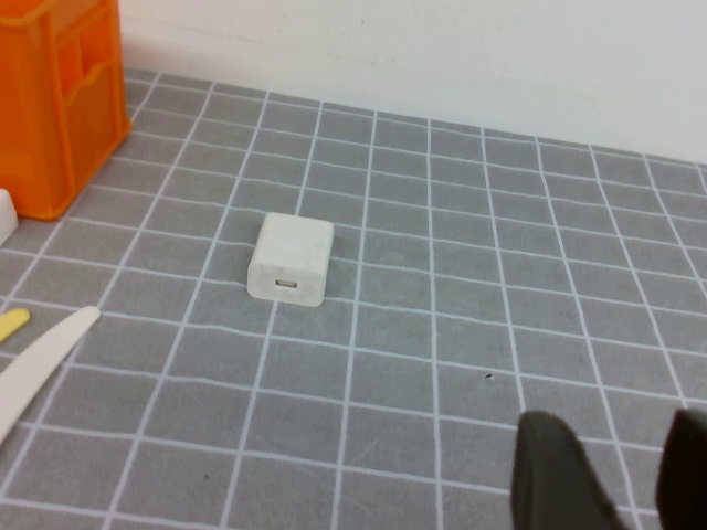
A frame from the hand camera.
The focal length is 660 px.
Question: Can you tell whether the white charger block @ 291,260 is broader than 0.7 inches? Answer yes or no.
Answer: yes

